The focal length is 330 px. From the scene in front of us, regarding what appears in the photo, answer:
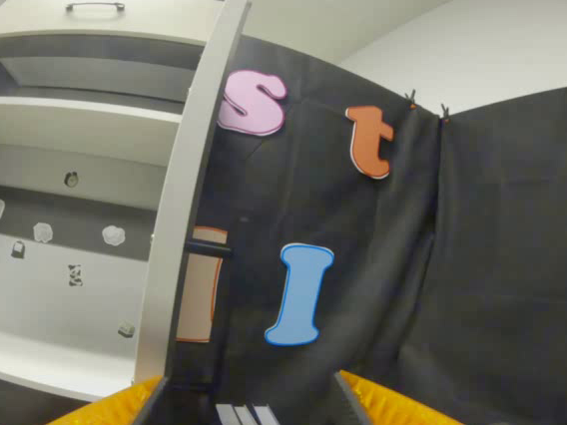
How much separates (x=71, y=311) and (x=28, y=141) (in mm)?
434

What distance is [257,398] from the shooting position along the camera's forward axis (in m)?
0.741

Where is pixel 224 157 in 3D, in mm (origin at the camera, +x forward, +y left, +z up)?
(778, 145, 159)

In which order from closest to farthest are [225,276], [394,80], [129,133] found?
1. [129,133]
2. [225,276]
3. [394,80]

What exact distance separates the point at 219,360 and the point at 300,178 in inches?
22.54

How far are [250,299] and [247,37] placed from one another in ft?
2.855

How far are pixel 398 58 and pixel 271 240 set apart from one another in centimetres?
116.8

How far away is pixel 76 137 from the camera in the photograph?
48.2 centimetres

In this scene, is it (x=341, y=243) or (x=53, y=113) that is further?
(x=341, y=243)

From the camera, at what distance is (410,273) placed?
86.0 centimetres

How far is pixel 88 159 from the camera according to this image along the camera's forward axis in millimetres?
601

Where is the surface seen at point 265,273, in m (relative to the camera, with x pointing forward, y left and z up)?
(0.779, 0.045, -0.173)

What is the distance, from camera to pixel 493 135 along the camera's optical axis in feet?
2.514

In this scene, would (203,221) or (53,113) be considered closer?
(53,113)

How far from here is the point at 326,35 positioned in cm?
147.8

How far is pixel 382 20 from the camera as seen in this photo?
1.283m

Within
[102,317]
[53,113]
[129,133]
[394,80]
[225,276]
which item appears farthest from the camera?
[394,80]

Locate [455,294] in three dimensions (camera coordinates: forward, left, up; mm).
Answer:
(754, -475, -235)

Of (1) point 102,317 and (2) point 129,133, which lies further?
(1) point 102,317

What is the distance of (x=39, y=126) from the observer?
16.65 inches

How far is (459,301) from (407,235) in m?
0.256

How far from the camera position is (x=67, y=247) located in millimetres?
568

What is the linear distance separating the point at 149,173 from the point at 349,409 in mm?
655
